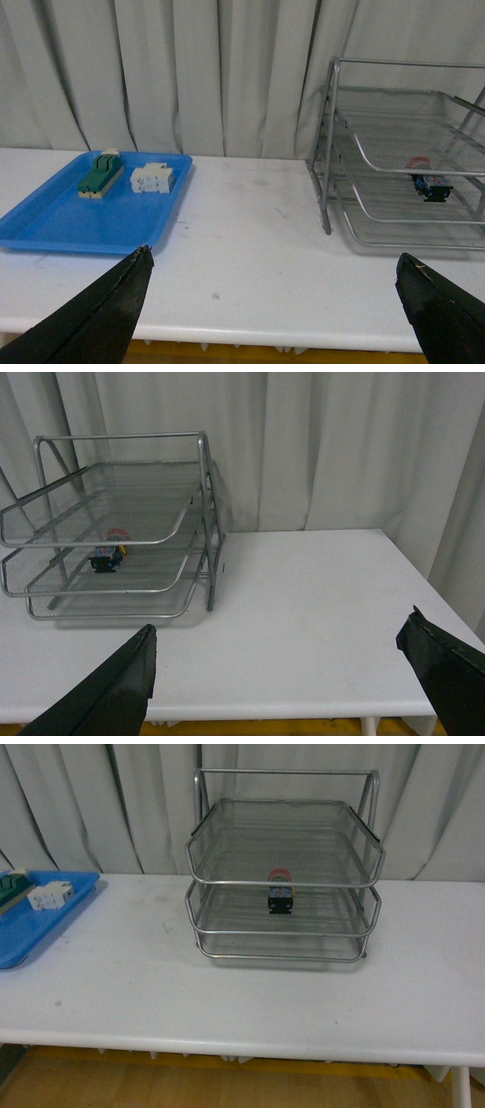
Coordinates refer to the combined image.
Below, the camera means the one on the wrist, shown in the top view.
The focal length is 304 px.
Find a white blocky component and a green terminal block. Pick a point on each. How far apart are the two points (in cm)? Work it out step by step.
White blocky component: at (153, 179), depth ≈ 58.2 cm
Green terminal block: at (101, 176), depth ≈ 59.7 cm
Offset in the image plane ≈ 10.9 cm
Depth offset = 59.7 - 58.2 = 1.5 cm
Distance = √(offset in the image plane² + depth offset²) = √(10.9² + 1.5²) = 11.0 cm
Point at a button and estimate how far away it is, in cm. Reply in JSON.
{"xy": [429, 184], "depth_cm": 50.5}
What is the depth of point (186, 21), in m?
0.58
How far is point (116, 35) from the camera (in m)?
0.61
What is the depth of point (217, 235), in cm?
51.3
